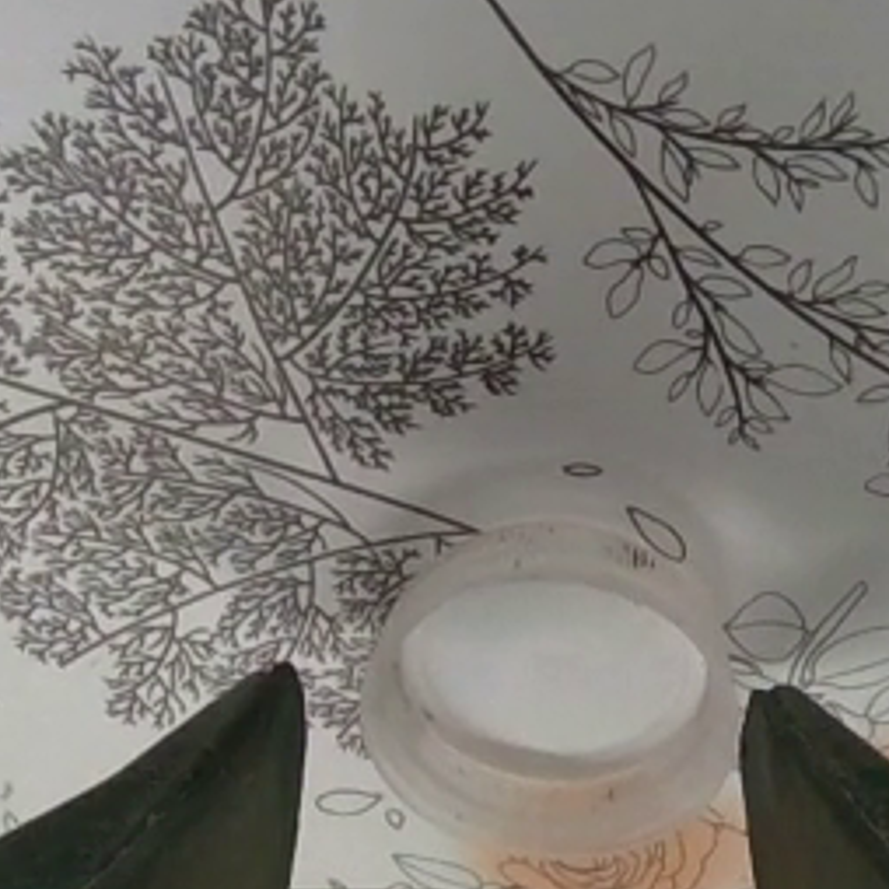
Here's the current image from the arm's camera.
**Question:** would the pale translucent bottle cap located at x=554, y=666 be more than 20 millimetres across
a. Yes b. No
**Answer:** a. Yes

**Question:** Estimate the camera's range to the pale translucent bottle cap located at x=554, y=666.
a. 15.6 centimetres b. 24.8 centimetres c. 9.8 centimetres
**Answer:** a. 15.6 centimetres

